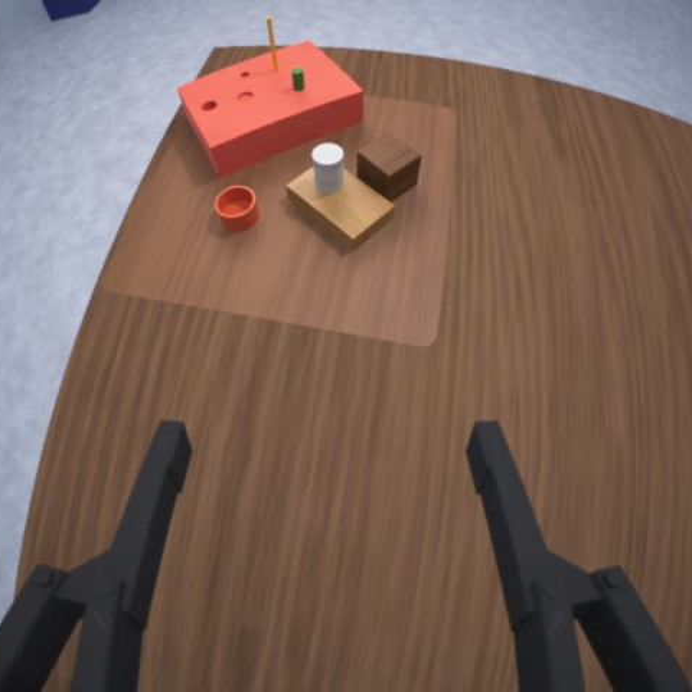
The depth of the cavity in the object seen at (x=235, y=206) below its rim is 1.7 centimeters.
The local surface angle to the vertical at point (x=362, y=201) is 90°.
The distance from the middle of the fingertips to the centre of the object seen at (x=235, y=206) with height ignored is 23.5 centimeters.
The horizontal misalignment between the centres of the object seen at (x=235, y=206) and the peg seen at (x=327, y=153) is 7.9 centimeters.
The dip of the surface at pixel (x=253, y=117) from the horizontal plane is 0°.
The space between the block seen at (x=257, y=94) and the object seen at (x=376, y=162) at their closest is 5.8 centimeters.
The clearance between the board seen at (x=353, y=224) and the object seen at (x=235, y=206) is 2.7 centimeters.
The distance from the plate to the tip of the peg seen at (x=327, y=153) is 3.4 centimeters.
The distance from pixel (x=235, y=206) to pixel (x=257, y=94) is 11.5 centimeters.
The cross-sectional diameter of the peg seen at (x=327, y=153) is 2.4 centimeters.
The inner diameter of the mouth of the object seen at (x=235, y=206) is 3.0 centimeters.
